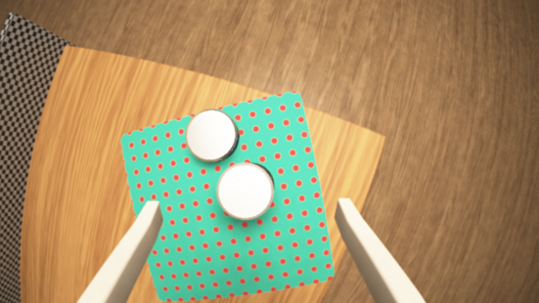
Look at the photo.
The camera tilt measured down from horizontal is 87 deg.
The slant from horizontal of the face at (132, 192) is 2 deg.
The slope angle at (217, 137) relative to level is 0 deg.
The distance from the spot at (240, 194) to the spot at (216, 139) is 11.7 cm.
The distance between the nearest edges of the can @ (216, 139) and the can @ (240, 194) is 2.3 cm.
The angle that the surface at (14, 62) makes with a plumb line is 0 deg.
